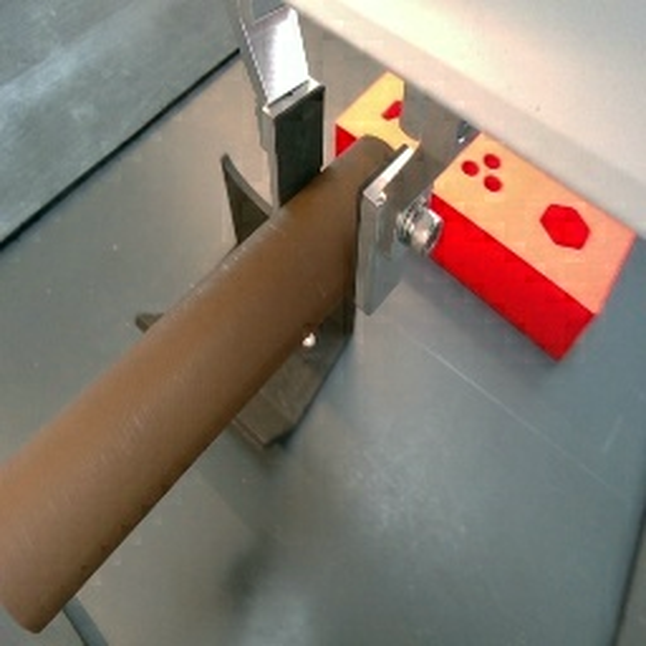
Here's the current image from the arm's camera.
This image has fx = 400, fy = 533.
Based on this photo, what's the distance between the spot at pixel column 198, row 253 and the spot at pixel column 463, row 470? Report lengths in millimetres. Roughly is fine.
Approx. 251 mm.

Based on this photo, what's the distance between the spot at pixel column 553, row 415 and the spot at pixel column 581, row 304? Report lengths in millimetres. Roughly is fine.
Approx. 63 mm.

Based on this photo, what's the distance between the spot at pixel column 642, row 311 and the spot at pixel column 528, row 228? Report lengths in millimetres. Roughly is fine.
Approx. 121 mm.

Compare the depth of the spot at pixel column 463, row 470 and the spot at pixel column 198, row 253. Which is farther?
The spot at pixel column 198, row 253.

